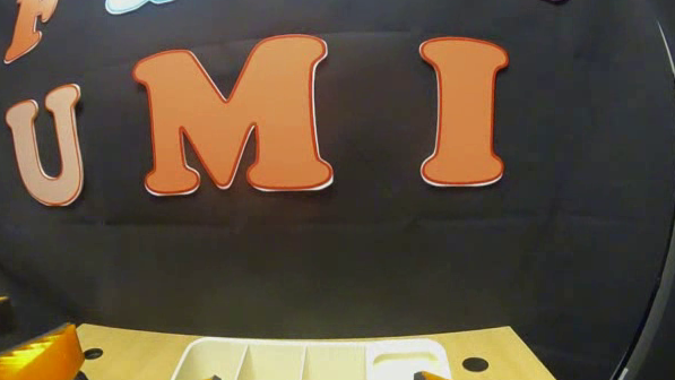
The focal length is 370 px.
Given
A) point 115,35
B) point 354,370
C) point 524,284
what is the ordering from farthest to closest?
point 524,284 → point 115,35 → point 354,370

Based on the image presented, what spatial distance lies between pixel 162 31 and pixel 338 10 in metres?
0.323

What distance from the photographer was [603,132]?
613 millimetres

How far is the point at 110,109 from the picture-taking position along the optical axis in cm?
57.7

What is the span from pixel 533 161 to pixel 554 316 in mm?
414

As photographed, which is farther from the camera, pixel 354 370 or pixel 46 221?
pixel 46 221

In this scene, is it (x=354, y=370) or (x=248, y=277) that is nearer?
(x=354, y=370)

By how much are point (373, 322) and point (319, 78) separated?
0.537 metres

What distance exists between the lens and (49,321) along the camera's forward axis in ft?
2.240

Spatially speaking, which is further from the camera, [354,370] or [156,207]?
[156,207]

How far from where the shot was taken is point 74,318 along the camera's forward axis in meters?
0.682

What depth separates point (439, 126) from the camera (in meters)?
0.599

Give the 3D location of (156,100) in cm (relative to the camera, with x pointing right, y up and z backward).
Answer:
(-31.4, 19.2, -56.8)

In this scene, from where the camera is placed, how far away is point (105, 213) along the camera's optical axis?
2.055 ft

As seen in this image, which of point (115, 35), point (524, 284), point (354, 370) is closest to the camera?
point (354, 370)

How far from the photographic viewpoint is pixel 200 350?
418mm

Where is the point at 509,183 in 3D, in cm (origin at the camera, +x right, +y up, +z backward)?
(32.4, 2.2, -62.7)

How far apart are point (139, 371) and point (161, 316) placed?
162 mm

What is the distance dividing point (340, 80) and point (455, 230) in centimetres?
36.1

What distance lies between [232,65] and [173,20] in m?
0.173

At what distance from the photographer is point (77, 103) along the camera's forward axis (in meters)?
0.575

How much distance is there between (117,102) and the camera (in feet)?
1.884

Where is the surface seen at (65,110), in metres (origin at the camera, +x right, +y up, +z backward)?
(-0.551, 0.212, -0.575)
